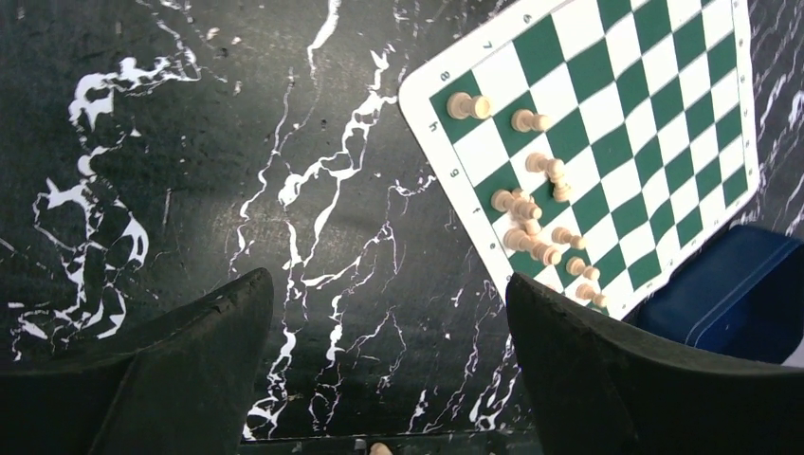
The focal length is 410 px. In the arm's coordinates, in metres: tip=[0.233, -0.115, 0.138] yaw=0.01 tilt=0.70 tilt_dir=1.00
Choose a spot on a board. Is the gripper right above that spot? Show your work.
Board: pixel (627, 66)
Spot straight below the gripper: (307, 204)
Gap right in the image ≈ 0.262 m
Gap up in the image ≈ 0.089 m
Image right, in the arm's axes = (cos(yaw), sin(yaw)) = (cos(0.01), sin(0.01)) = (1.000, 0.010)
Image up, in the arm's axes = (-sin(yaw), cos(yaw)) = (-0.010, 1.000)
Move = gap right × image right + gap up × image up = 0.262 × (1.000, 0.010) + 0.089 × (-0.010, 1.000) = (0.261, 0.092) m
Target = tip + move = (0.233, -0.115) + (0.261, 0.092) = (0.494, -0.023) m
Length of the move = √(0.261² + 0.092²) = 0.277 m
Lined up (within 0.02 m)? 0.277 ≥ 0.02, so no
